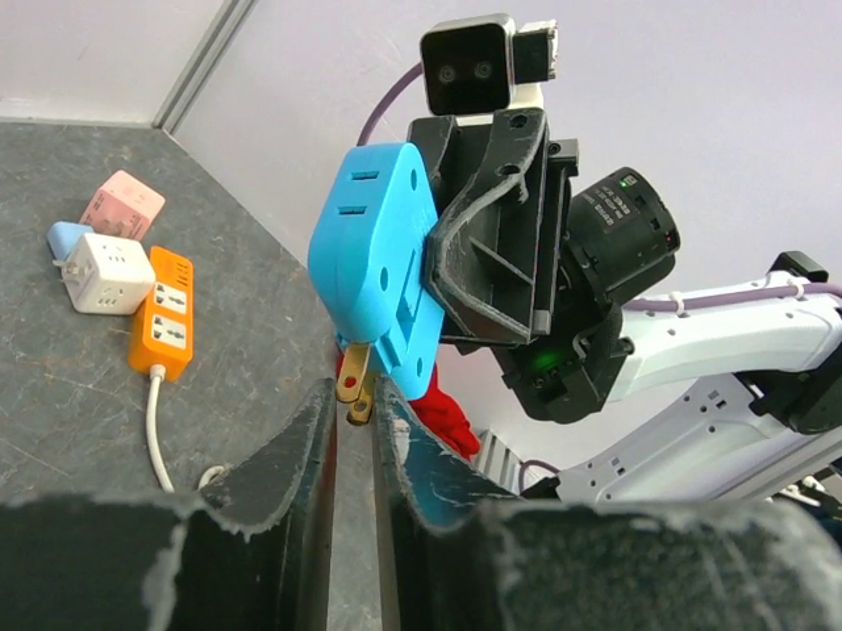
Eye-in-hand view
1. Would 'it's to the right of the white plug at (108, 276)' be a correct hint for locating the blue adapter block at (376, 222) in this photo?
A. no
B. yes
B.
2. Of two statements, 'the white plug is left of the centre' and 'the white plug is right of the centre', which is true, the first or the second?
A. the second
B. the first
B.
3. Does the blue adapter block at (376, 222) miss out on being the less distant of it and the white plug from the lens?
A. yes
B. no
B.
